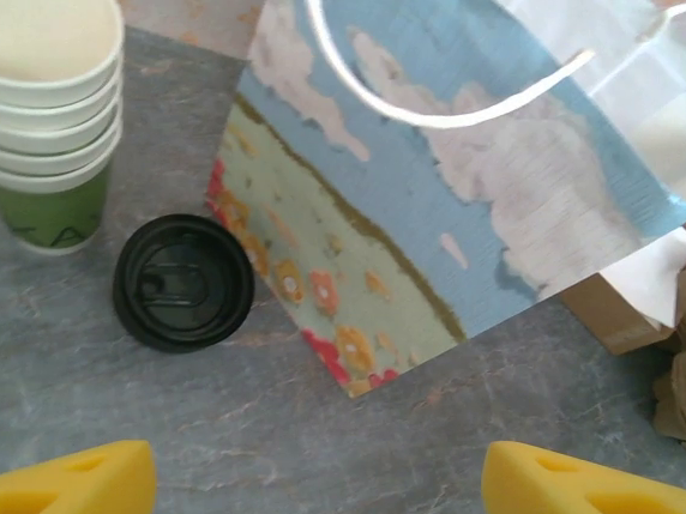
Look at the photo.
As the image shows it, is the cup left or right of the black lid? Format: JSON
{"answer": "left"}
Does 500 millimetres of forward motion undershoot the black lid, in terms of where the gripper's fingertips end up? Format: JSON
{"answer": false}
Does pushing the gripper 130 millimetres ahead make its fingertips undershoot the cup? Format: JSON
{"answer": true}
